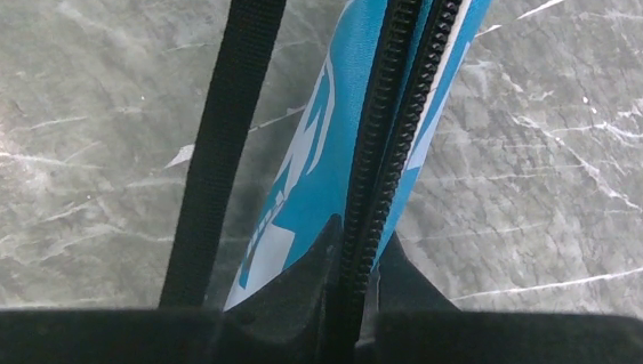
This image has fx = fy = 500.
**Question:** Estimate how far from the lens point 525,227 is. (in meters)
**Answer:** 0.31 meters

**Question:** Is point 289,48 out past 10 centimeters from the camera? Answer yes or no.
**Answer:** Yes

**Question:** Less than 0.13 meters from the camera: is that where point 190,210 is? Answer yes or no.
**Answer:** No

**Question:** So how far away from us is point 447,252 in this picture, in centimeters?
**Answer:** 30 centimeters

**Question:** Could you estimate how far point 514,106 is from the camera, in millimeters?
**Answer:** 305 millimeters

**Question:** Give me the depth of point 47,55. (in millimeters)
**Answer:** 243 millimeters

